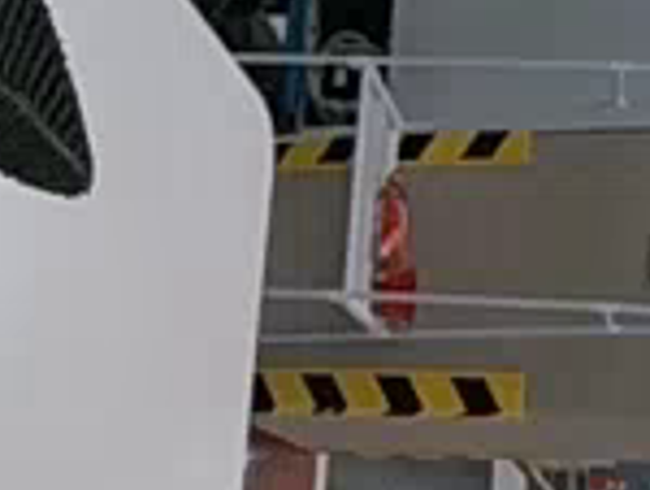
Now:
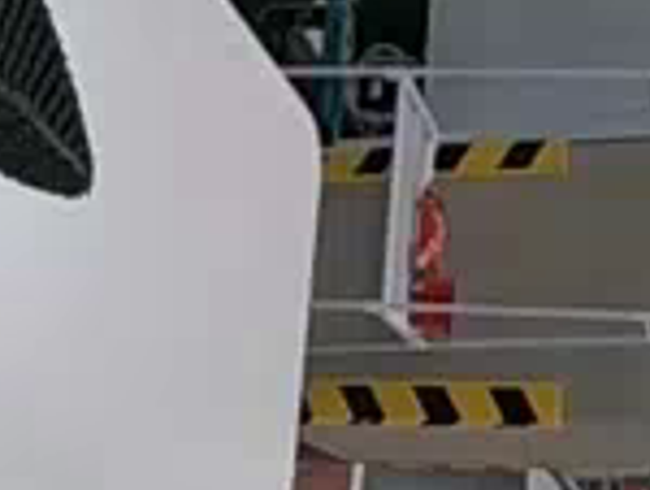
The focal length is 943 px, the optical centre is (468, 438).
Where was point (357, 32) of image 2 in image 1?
[321, 19]
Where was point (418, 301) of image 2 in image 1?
[380, 290]
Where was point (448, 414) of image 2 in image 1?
[411, 403]
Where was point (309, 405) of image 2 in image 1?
[270, 395]
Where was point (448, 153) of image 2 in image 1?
[412, 143]
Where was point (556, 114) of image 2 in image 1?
[517, 108]
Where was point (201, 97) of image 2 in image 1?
[149, 82]
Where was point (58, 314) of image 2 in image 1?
[0, 296]
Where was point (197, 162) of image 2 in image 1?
[144, 147]
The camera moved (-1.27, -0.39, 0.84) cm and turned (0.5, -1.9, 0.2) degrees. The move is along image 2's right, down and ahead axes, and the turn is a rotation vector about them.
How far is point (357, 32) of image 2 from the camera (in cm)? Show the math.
In image 1: (321, 19)
Lens distortion: small
With the camera's turn undone = (321, 19) rotated by (-0.5, 1.9, -0.2) degrees = (352, 31)
Shift in x = 352 − 357 = -5 px, too small to triangulate
Depth ≈ 272.7 cm
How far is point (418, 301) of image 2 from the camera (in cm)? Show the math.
In image 1: (380, 290)
Lens distortion: small
With the camera's turn undone = (380, 290) rotated by (-0.5, 1.9, -0.2) degrees = (411, 299)
Shift in x = 411 − 418 = -7 px, too small to triangulate
Depth ≈ 216.1 cm
